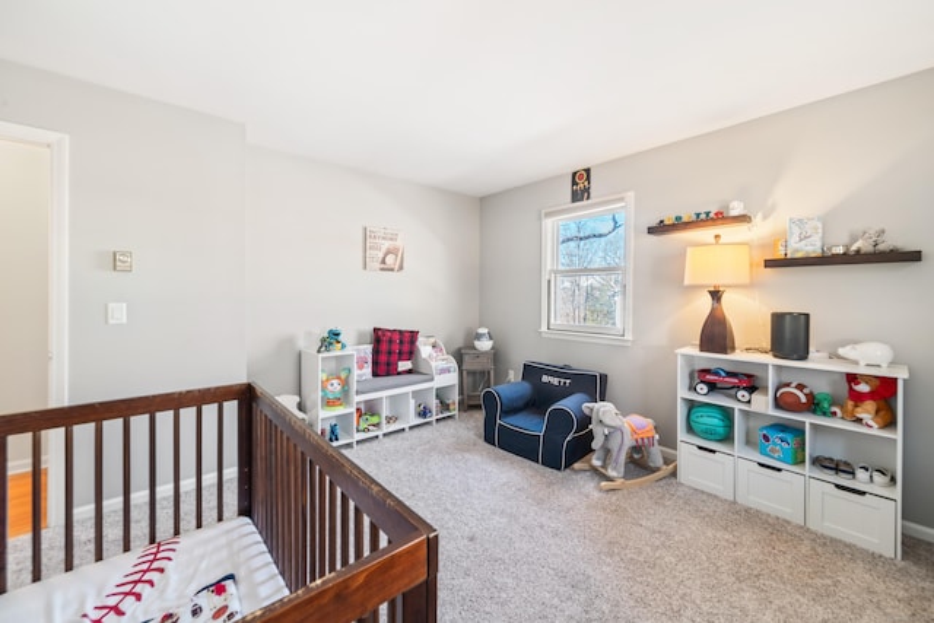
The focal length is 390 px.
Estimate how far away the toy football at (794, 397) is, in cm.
219.1
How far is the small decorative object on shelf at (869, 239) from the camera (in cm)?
208.2
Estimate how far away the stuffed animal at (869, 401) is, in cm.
199.5
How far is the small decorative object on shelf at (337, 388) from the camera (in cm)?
313.5
